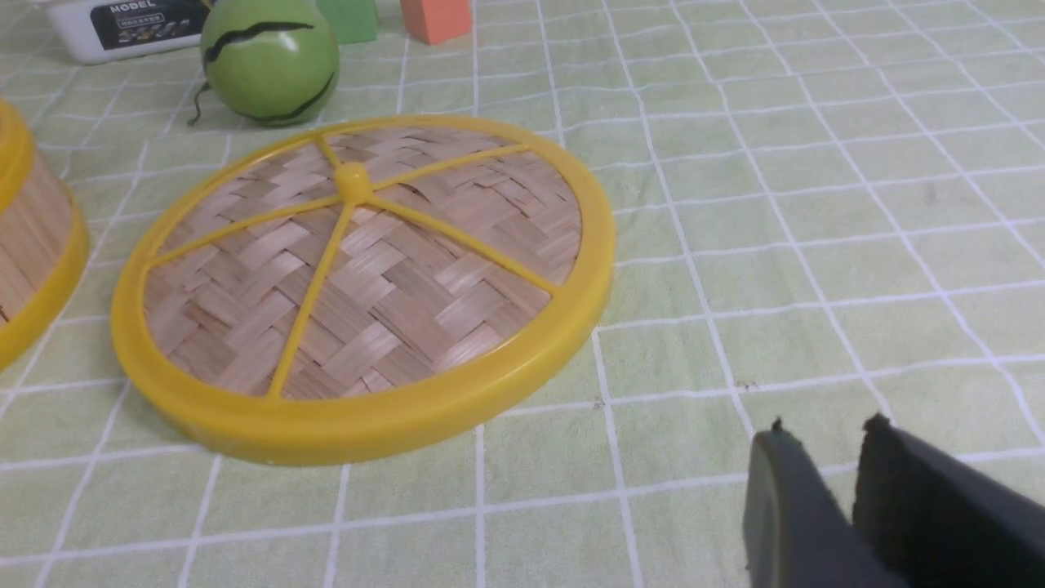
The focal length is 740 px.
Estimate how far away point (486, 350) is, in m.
0.269
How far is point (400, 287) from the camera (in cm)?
28.6
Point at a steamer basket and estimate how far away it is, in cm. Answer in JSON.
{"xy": [364, 288], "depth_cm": 28.7}
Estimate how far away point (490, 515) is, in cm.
24.4
